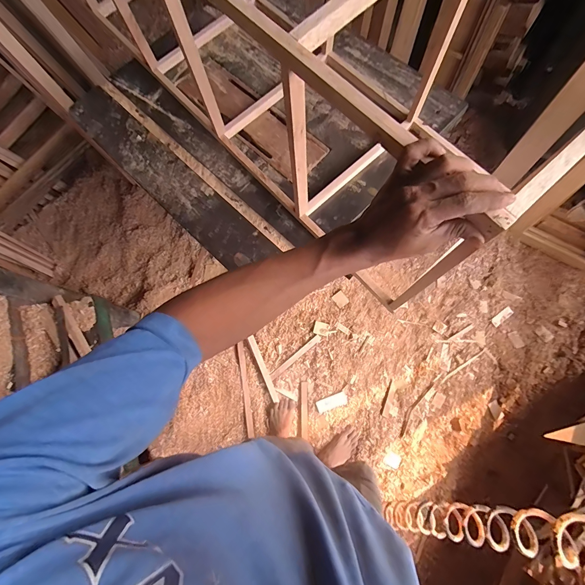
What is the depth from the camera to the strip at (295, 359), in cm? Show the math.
Edges: (271, 378), (320, 336)
Real size across the line of sight: about 27.5 cm
Size in the image = sqrt((320 - 271)^2 + (378 - 336)^2) = 65 px
Focal length: about 310 px
Depth = focal length * real size / size in the image = 310 * 27.5 / 65 = 131.2 cm
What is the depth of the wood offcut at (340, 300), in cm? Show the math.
Edges: (335, 292), (346, 305)
Real size across the line of sight: about 7.2 cm
Size in the image = sqrt((346 - 335)^2 + (305 - 292)^2) = 17 px
Depth = focal length * real size / size in the image = 310 * 7.2 / 17 = 131.3 cm
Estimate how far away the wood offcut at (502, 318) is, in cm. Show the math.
Edges: (492, 324), (511, 308)
Real size across the line of sight: about 10.9 cm
Size in the image = sqrt((511 - 492)^2 + (324 - 308)^2) = 25 px
Depth = focal length * real size / size in the image = 310 * 10.9 / 25 = 135.2 cm
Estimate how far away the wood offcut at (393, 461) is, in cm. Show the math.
Edges: (384, 456), (399, 464)
Real size across the line of sight: about 6.8 cm
Size in the image = sqrt((399 - 384)^2 + (464 - 456)^2) = 17 px
Depth = focal length * real size / size in the image = 310 * 6.8 / 17 = 124.0 cm
